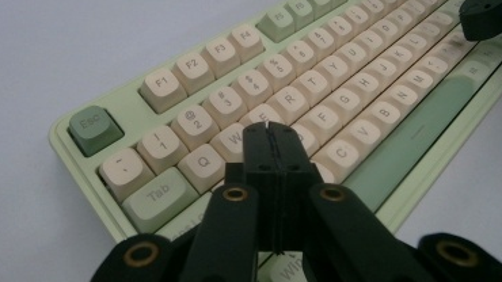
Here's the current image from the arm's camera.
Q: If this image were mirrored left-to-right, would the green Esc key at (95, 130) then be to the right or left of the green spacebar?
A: right
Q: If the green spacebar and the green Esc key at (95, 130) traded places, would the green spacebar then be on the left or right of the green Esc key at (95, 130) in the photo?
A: left
